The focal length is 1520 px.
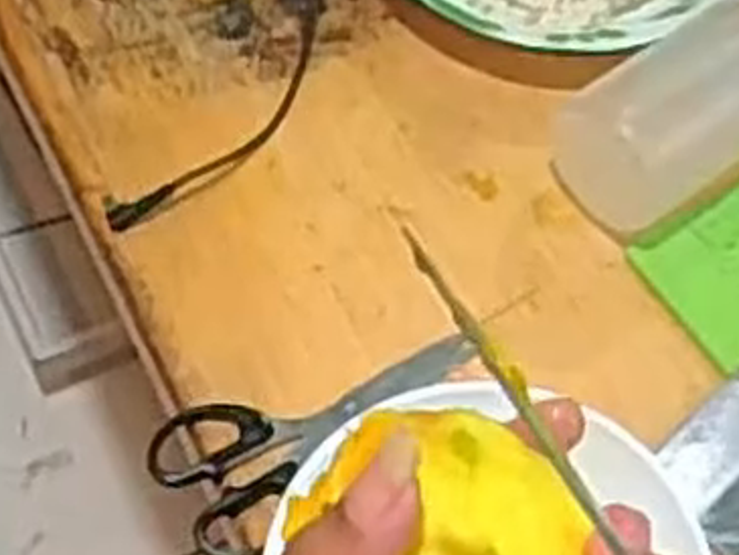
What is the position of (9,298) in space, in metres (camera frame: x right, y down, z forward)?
(-0.362, 0.021, 1.543)

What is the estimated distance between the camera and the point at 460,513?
0.332 metres

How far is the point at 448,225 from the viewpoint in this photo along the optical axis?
0.704 meters

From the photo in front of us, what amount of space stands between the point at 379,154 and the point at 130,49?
0.138 m

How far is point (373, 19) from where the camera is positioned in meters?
0.772

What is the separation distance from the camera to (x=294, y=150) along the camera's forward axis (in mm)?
730

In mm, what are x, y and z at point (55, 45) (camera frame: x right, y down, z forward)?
(-155, -114, 756)

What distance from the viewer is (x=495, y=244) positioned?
27.81 inches

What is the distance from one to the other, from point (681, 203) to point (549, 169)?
68 mm

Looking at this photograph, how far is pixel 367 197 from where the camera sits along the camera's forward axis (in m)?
0.718

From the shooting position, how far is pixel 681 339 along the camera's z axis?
68.6 cm

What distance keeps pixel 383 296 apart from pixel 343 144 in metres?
0.085

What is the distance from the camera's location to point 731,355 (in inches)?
26.80

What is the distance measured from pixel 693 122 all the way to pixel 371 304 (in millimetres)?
168

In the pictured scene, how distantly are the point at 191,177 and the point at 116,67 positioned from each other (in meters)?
0.077

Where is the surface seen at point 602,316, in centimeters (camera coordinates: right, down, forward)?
(10.7, 1.8, 69.3)

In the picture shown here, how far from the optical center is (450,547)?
32.5cm

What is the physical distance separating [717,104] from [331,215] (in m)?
0.186
